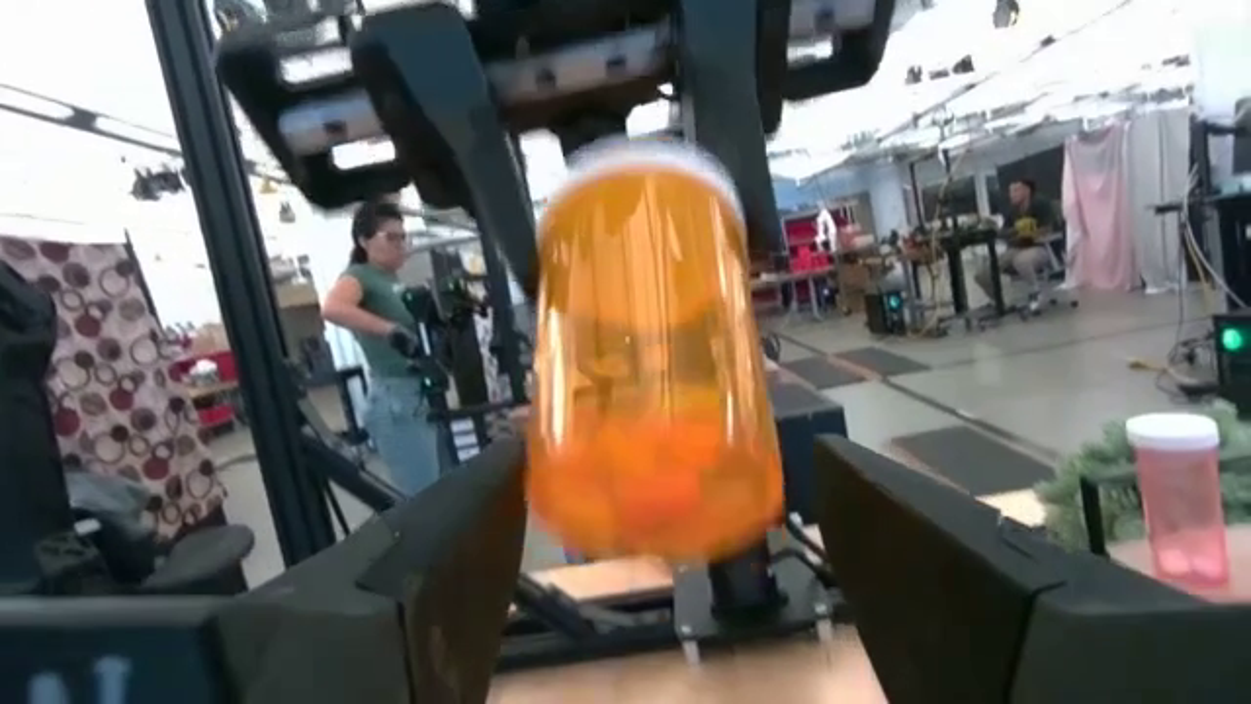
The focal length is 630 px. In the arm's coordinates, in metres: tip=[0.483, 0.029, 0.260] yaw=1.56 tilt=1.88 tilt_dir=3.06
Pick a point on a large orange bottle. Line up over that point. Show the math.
Large orange bottle: pixel (653, 480)
Spot straight below the gripper: (686, 454)
Error right in the image ≈ -0.007 m
Error up in the image ≈ -0.019 m
Image right, in the arm's axes = (cos(yaw), sin(yaw)) = (cos(1.56), sin(1.56)) = (0.011, 1.000)
Image up, in the arm's axes = (-sin(yaw), cos(yaw)) = (-1.000, 0.011)
Move = error right × image right + error up × image up = -0.007 × (0.011, 1.000) + (-0.019) × (-1.000, 0.011) = (0.019, -0.007) m
New position = tip + move = (0.483, 0.029) + (0.019, -0.007) = (0.502, 0.022) m
Distance to move = √(0.019² + (-0.007)²) = 0.02025 m
Lined up before moving (within 0.02 m)? 0.02025 ≥ 0.02, so no
